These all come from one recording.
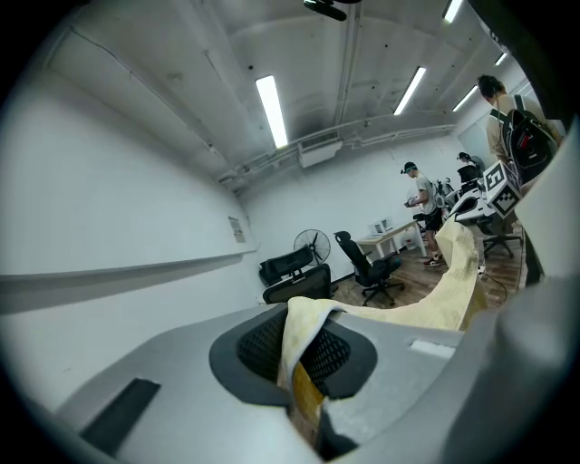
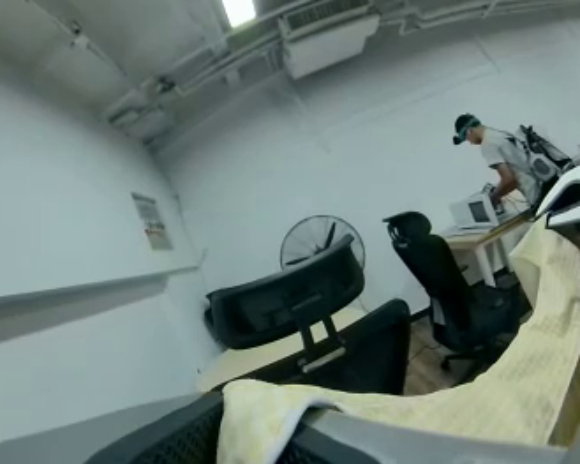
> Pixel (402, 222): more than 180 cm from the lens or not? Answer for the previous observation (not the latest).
yes
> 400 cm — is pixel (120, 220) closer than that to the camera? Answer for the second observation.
yes
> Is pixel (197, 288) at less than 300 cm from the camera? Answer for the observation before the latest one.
yes
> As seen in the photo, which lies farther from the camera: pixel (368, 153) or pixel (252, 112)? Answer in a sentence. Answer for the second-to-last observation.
Between pixel (368, 153) and pixel (252, 112), the greater distance from the camera belongs to pixel (368, 153).
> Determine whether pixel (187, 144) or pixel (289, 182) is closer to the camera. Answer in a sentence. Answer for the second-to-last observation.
Between pixel (187, 144) and pixel (289, 182), the lens is nearest to pixel (187, 144).
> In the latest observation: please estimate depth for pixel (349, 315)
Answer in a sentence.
Pixel (349, 315) is at a depth of 143 cm.
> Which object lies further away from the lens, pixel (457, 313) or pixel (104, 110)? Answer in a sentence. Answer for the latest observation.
Of the two, pixel (457, 313) and pixel (104, 110), the farther is pixel (104, 110).
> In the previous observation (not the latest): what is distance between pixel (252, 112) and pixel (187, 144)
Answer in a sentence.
The 3D distance between pixel (252, 112) and pixel (187, 144) comes to 108 cm.
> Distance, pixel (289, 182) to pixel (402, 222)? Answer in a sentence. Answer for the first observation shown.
Taking depth into account, pixel (289, 182) and pixel (402, 222) are 317 cm apart.
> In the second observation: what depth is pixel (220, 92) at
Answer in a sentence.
Seen from the camera, pixel (220, 92) lies at a depth of 292 cm.
